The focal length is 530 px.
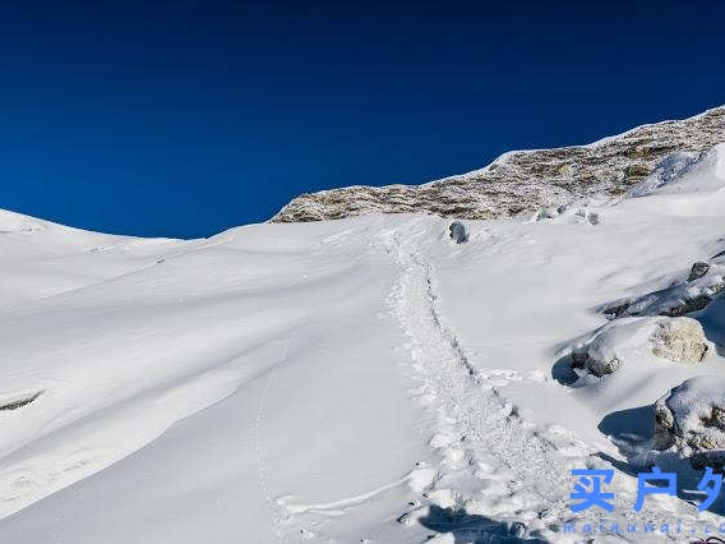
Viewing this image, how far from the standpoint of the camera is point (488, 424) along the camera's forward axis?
28.8ft

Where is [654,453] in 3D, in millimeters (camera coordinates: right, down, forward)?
(4117, 2569, 7611)

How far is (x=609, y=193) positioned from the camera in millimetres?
48180

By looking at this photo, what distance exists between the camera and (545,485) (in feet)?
22.1

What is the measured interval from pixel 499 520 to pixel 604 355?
17.4 ft

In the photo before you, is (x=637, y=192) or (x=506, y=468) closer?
(x=506, y=468)

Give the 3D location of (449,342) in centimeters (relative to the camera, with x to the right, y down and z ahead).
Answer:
(221, 180, 1355)

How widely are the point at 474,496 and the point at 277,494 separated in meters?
2.52

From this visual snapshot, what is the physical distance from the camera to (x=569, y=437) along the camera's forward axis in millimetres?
8245

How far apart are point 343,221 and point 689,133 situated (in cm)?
5150

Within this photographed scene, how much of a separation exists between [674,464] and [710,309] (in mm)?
5414

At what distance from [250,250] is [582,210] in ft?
58.3

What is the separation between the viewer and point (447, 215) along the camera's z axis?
47071mm

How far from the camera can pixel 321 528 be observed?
20.2ft

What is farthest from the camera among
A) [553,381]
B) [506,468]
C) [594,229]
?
[594,229]

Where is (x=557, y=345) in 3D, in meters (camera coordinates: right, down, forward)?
(4.54, 1.71, 12.52)

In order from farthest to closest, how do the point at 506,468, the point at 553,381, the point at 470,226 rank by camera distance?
the point at 470,226
the point at 553,381
the point at 506,468

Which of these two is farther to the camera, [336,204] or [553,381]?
[336,204]

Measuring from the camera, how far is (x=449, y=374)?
11322mm

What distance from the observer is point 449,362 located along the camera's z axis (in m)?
12.2

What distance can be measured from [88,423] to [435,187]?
57158mm

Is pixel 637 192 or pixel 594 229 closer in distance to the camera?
pixel 594 229

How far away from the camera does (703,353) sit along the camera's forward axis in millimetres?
10026
